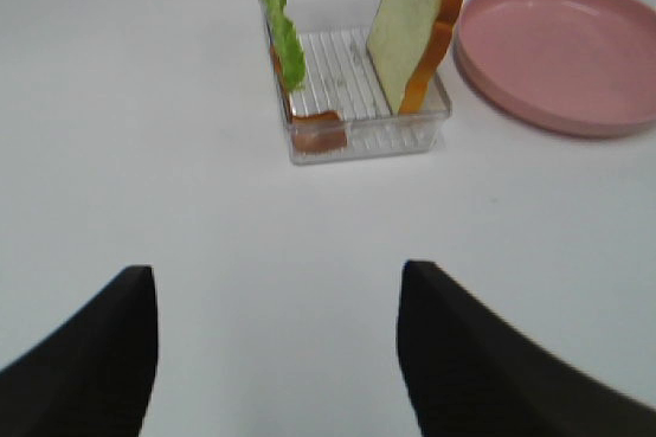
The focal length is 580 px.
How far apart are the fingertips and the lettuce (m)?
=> 0.40
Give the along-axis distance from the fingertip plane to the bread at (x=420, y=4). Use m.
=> 0.37
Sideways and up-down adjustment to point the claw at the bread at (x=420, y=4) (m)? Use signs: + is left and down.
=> [-0.12, -0.02]
